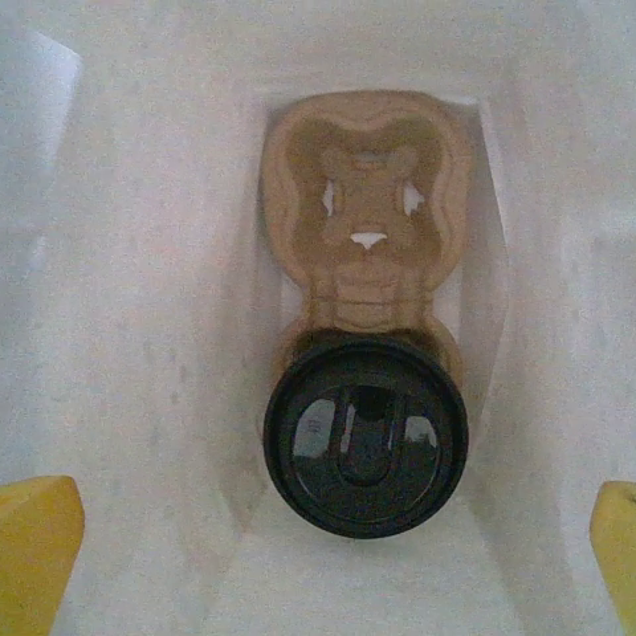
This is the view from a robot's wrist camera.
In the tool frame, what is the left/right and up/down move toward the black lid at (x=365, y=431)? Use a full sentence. It's 11 mm to the right and 64 mm down in the gripper's frame.
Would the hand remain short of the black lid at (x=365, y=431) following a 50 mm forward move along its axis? Yes
